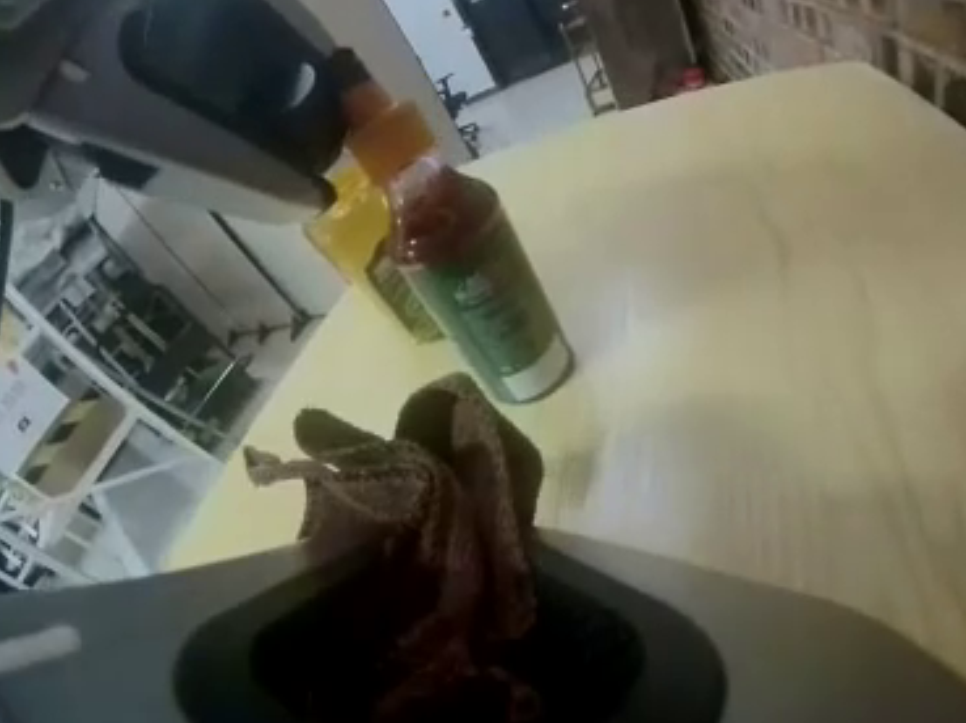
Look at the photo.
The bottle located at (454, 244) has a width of 5 cm.
